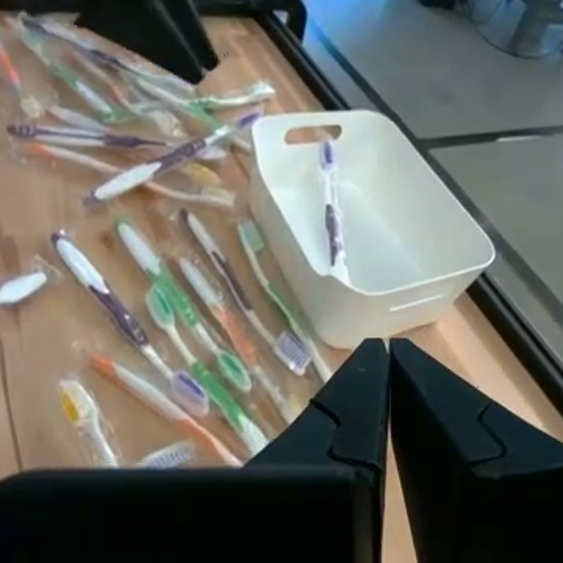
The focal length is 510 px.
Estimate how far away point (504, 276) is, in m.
1.766
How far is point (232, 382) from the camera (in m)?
0.341
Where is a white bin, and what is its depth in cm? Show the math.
Position in the image: (419, 249)
Endpoints: (309, 112), (422, 324)
Apparent span = sqrt((422 - 309)**2 + (324 - 112)**2) = 240 px
True span ~ 20.3 cm
Depth = focal length * true span / apparent span = 510 * 20.3 / 240 = 43.1 cm
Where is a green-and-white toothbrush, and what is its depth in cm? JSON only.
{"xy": [149, 260], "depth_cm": 38.3}
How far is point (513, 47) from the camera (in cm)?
305.8
